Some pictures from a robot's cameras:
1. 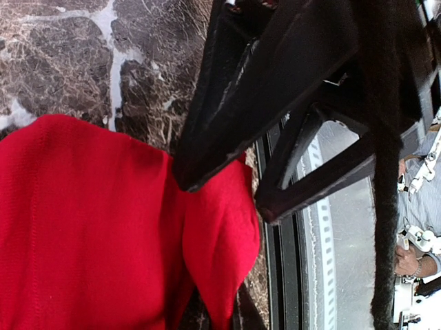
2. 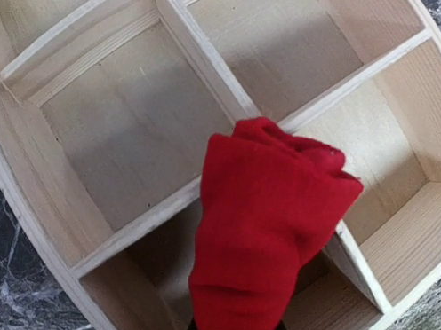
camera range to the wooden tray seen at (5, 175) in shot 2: 3.0 inches
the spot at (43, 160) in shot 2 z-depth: 4.1 inches
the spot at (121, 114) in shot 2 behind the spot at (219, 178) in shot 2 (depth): 2.2 inches
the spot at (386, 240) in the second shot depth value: 5.0 inches
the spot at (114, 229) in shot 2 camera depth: 5.1 inches
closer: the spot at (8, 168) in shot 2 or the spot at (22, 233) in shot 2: the spot at (8, 168) in shot 2
